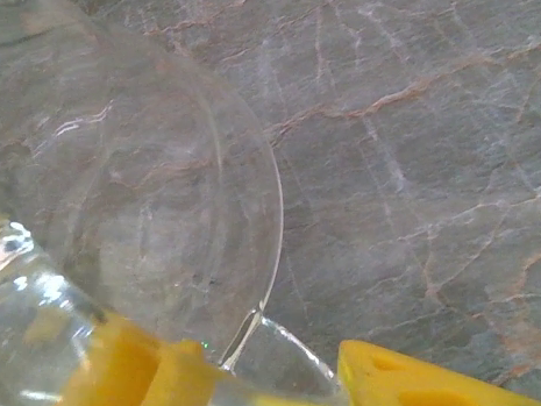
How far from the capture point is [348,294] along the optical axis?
118 millimetres

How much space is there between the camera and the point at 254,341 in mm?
120

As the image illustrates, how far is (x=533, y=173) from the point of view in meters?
0.111

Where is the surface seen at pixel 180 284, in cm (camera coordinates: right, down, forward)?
(-2.5, 2.3, 13.0)

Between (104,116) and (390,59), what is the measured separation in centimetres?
9.6

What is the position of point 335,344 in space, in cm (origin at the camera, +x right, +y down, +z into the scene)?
(1.6, 3.6, 11.6)

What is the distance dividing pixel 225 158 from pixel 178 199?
0.019 metres

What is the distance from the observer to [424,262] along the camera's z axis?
0.374 feet

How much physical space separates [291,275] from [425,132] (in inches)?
2.09

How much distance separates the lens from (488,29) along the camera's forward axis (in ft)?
0.409

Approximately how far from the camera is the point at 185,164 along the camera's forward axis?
14.0 cm

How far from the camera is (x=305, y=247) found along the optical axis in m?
0.125

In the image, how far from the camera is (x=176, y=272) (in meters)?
0.131

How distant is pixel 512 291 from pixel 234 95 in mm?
96

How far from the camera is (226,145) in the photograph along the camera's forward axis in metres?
0.139

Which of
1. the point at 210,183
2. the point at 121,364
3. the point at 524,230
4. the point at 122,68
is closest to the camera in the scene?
the point at 121,364

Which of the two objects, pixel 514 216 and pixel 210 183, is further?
pixel 210 183

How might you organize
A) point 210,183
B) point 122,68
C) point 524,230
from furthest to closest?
point 122,68
point 210,183
point 524,230

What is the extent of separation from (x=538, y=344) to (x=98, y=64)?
0.531ft

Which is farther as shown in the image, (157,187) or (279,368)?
(157,187)

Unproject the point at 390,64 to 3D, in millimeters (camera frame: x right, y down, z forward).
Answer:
(35, -40, 131)

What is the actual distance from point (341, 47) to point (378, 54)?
0.012 meters
